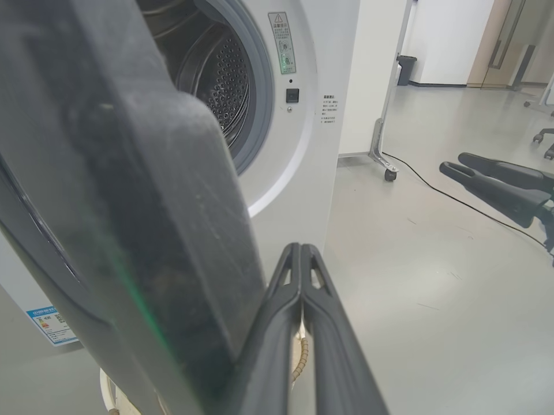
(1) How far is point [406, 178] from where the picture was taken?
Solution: Approx. 46.4 inches
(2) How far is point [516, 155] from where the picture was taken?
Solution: Approx. 57.3 inches
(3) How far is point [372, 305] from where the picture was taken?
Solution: Approx. 25.1 inches
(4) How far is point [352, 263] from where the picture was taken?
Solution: Approx. 29.4 inches
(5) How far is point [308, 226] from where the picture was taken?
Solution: Approx. 22.4 inches
